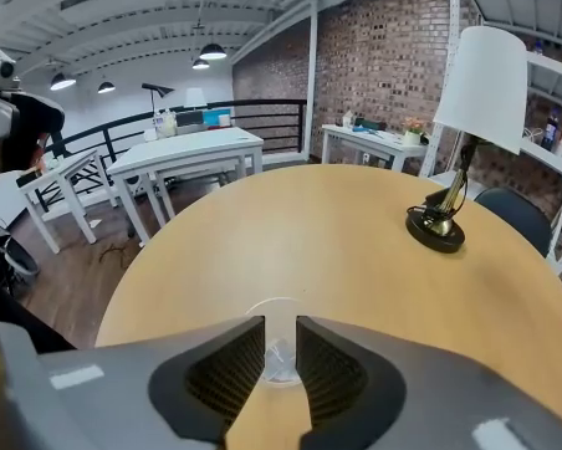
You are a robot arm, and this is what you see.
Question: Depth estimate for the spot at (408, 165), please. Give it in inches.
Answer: approx. 64.3 in

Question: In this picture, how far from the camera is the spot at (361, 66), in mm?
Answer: approx. 1787 mm

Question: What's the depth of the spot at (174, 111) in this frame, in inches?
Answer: approx. 76.0 in

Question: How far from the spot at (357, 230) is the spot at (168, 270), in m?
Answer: approx. 0.344 m

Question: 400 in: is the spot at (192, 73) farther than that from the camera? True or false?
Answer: false

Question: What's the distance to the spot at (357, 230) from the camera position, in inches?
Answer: approx. 13.8 in

